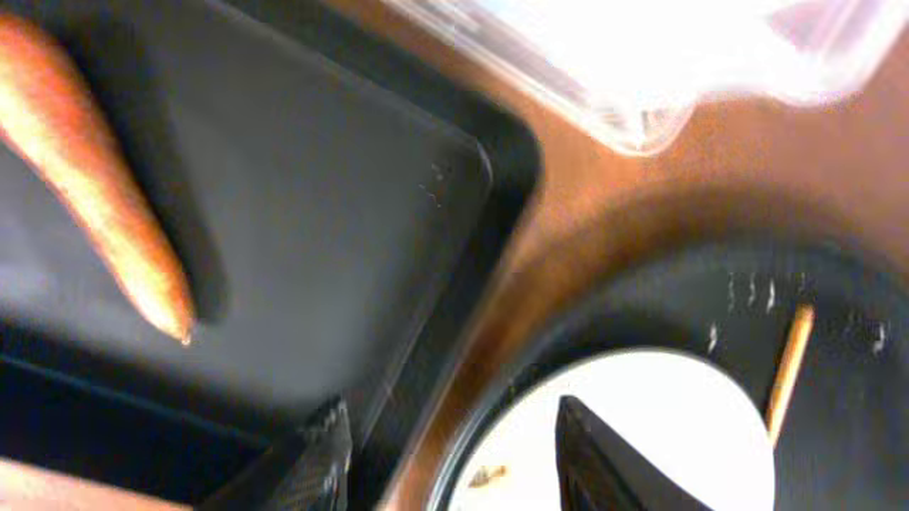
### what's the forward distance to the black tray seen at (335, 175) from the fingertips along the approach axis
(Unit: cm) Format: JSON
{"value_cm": 12.6}

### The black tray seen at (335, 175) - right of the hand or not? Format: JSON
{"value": false}

